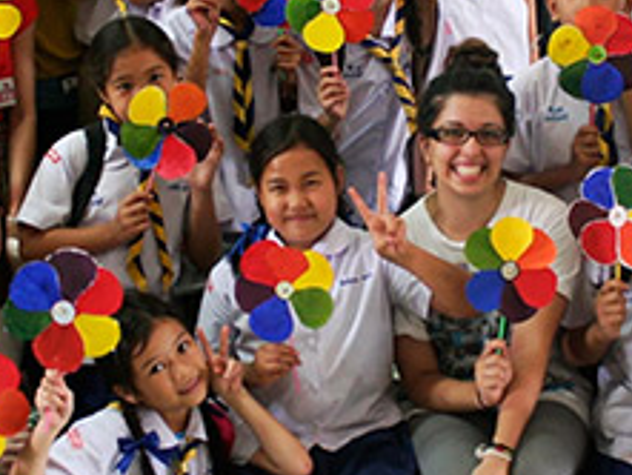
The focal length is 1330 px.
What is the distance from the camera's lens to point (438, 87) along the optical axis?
2581mm

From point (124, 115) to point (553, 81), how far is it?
0.94 m

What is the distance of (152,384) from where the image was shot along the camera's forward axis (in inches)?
92.0

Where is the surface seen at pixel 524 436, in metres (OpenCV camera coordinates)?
(0.39, 0.37, 2.49)

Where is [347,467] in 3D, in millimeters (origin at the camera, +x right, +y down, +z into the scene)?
(61, 430, 2513)

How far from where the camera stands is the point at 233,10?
292 cm

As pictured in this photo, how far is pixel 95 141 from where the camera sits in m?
2.73

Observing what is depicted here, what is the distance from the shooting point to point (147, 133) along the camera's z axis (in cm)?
245

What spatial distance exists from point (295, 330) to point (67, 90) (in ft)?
3.58

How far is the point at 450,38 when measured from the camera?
3.41m

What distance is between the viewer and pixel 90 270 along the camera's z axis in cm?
210

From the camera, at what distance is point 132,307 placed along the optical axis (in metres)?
2.35

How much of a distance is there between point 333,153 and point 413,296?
32cm

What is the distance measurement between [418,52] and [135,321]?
3.93 feet

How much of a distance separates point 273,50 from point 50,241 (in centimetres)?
67

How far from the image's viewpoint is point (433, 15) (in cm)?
330

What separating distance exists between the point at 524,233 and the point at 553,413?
501mm

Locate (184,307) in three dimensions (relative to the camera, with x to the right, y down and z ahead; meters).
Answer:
(-0.28, 0.15, 2.90)
